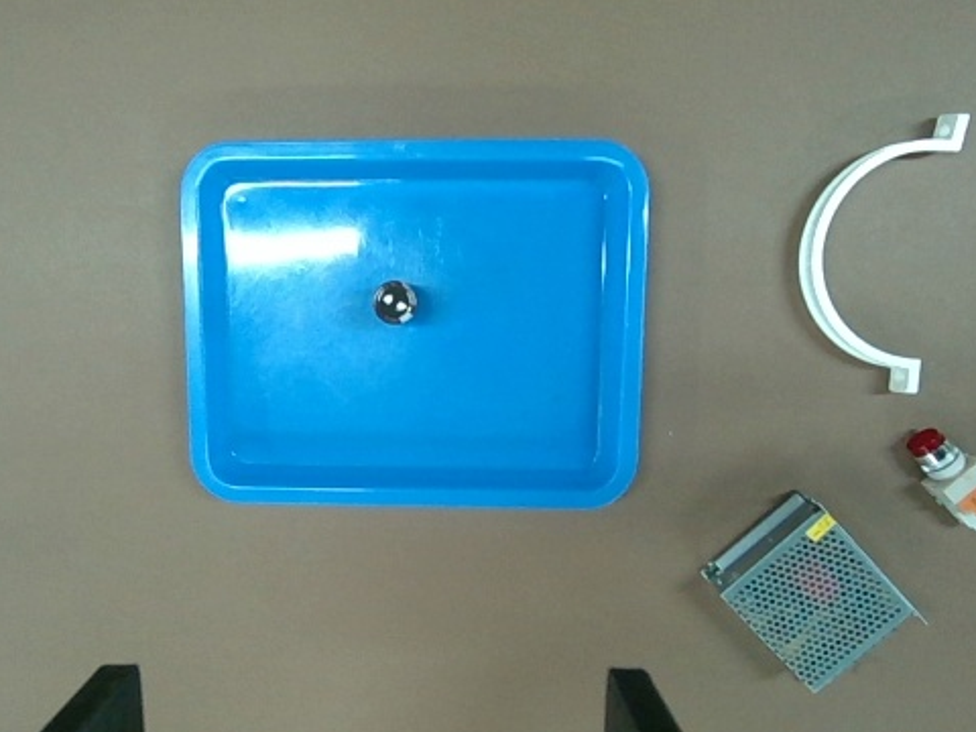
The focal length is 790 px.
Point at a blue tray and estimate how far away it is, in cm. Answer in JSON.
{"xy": [495, 399], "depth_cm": 60.7}
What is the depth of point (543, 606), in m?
0.631
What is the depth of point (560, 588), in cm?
62.8
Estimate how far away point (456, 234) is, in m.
0.589
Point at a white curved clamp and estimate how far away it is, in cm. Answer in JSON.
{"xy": [952, 125], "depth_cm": 54.4}
